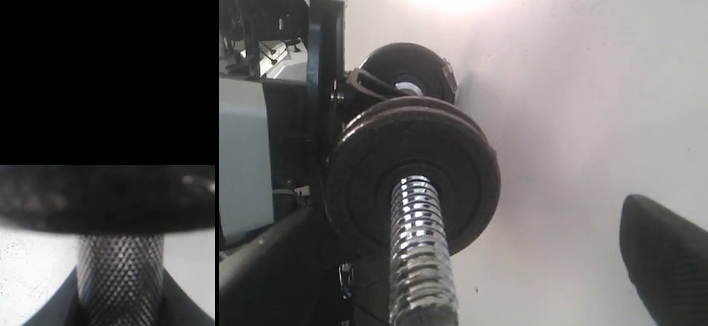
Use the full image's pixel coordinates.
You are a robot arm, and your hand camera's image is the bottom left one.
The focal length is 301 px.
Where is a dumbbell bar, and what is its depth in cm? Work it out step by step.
Position in the image: (120, 277)
Edges: (79, 300), (160, 300)
Size in the image = 160 − 79 = 81 px
Real size ≈ 2.3 cm
Distance = focal length × real size / size in the image = 301 × 2.3 / 81 = 8.5 cm
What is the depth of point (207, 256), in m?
0.162
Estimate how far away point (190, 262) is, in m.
0.163
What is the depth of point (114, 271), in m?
0.080
